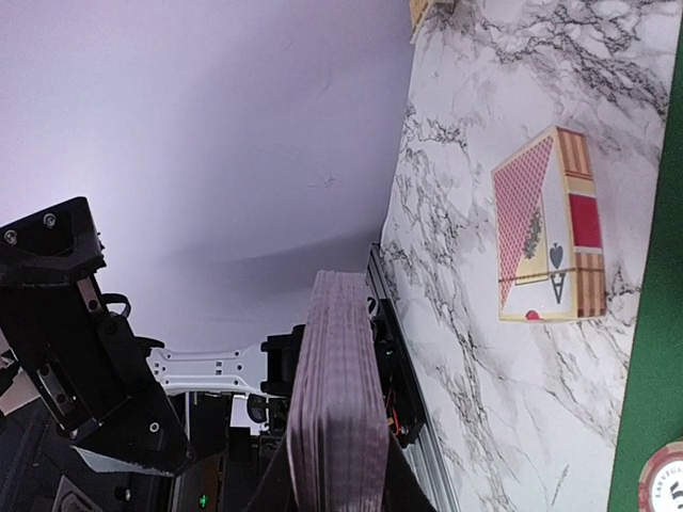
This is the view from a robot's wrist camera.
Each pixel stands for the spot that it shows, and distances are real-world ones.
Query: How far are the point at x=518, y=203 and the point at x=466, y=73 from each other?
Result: 15.7cm
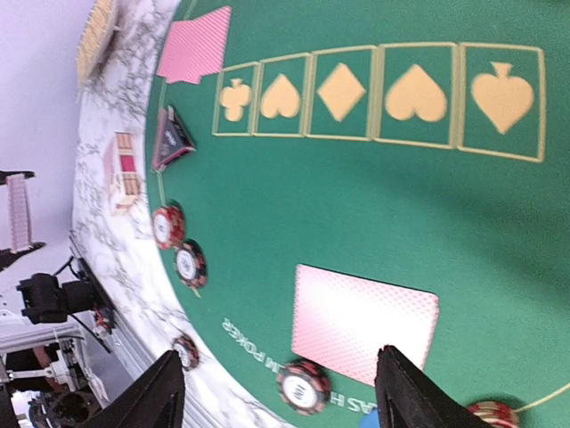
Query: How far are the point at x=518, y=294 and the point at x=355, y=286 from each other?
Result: 9.1cm
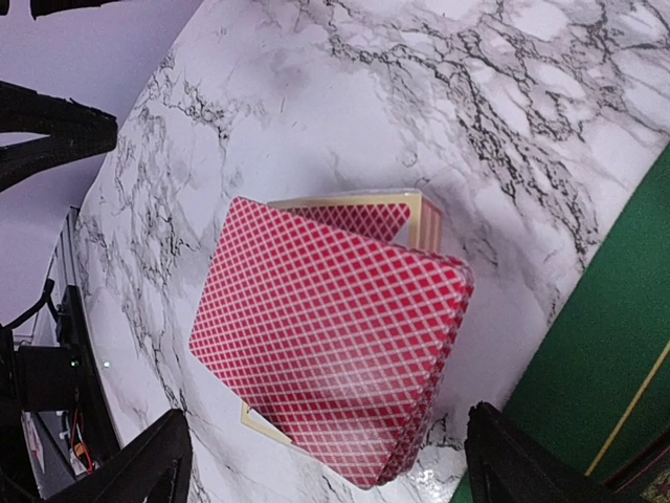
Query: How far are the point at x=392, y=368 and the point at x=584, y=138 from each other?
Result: 9.6cm
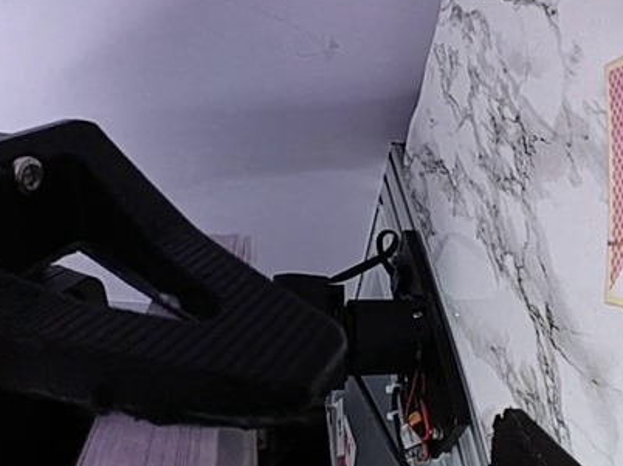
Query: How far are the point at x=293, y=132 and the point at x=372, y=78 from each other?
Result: 10.3cm
